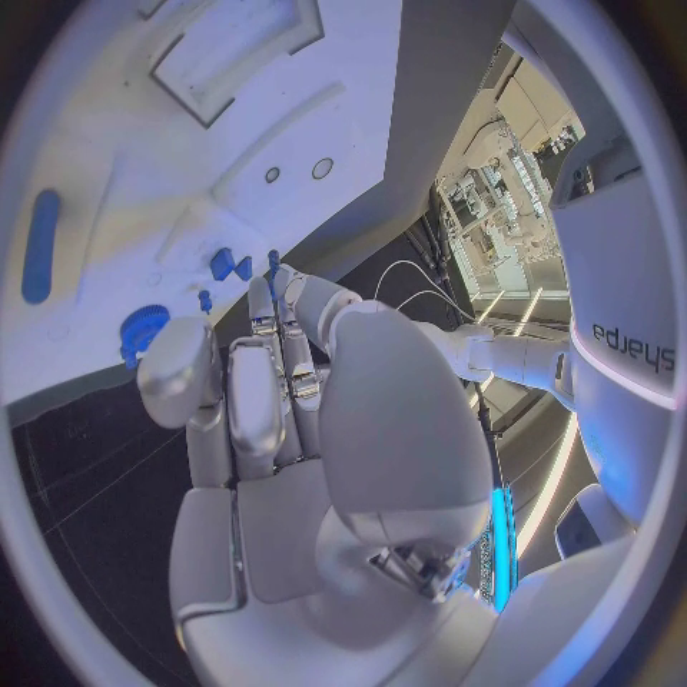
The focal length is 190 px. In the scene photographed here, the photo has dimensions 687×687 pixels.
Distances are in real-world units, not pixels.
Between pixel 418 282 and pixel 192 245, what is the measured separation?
2.275ft

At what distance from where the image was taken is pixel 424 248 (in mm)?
647

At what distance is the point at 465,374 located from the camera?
1.346 ft

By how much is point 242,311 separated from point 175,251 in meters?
0.254

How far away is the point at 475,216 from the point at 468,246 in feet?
1.605

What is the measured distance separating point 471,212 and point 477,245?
486mm

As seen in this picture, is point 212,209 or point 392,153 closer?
point 212,209

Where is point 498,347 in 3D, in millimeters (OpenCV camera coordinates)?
(388, 9, 366)

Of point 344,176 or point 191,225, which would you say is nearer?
point 191,225

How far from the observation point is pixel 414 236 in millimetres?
639

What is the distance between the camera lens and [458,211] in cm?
265.4

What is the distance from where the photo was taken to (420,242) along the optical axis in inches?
25.46

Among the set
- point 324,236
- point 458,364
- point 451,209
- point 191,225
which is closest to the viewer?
point 191,225

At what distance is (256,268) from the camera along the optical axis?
246 millimetres

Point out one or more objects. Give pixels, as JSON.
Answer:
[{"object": "thin blue peg", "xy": [274, 266]}]

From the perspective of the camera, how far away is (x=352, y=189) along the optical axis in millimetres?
223

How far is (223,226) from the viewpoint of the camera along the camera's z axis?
0.144m

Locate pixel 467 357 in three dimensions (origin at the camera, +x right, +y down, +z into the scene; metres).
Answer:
(0.316, 0.029, 0.404)
